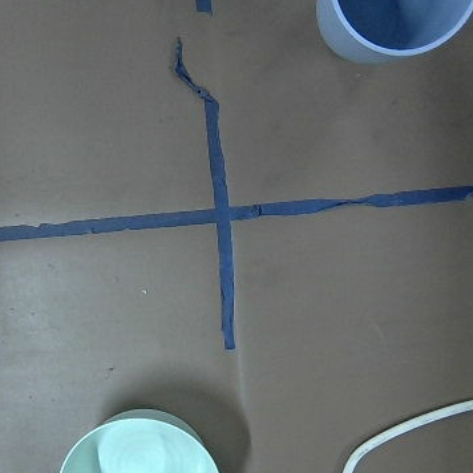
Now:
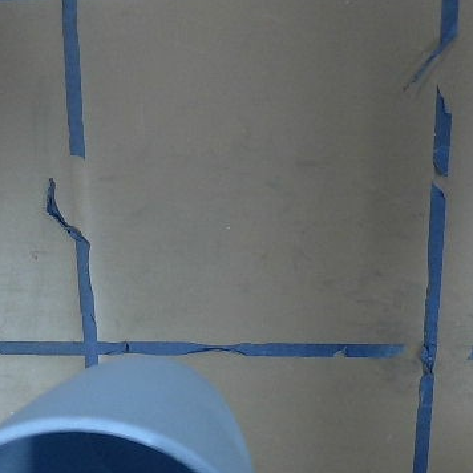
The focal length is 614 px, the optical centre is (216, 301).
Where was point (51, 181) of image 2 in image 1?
[178, 40]
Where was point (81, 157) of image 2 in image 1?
[208, 12]
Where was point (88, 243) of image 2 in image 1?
[217, 103]
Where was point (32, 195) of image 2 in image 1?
[159, 56]
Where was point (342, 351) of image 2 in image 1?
[472, 193]
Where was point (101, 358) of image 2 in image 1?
[233, 224]
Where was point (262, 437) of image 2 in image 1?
[396, 290]
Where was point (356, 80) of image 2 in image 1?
out of view
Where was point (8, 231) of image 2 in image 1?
[135, 98]
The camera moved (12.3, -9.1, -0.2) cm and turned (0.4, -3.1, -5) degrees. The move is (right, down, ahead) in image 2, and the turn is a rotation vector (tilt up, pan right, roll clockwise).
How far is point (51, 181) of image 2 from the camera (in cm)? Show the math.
Same point in image 1: (178, 40)
Lens distortion: small
Without the rotation = (178, 40) rotated by (-0.4, 3.1, 5) degrees = (234, 44)
Shift in x = 234 - 51 = 183 px
Pixels from centre = 234 - 216 = 18 px
Depth = (focal length * move right - pixels from centre * move ahead) / shift = (614 * 12.3 - 18 * (-0.2)) / 183 = (7552.2 - (-3.6)) / 183 = 7555.8 / 183 = 41.3 cm
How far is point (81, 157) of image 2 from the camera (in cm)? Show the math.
Same point in image 1: (208, 12)
Lens distortion: small
Without the rotation = (208, 12) rotated by (-0.4, 3.1, 5) degrees = (266, 19)
Shift in x = 266 - 81 = 185 px
Pixels from centre = 266 - 216 = 50 px
Depth = (focal length * move right - pixels from centre * move ahead) / shift = (614 * 12.3 - 50 * (-0.2)) / 185 = (7552.2 - (-10)) / 185 = 7562.2 / 185 = 40.9 cm
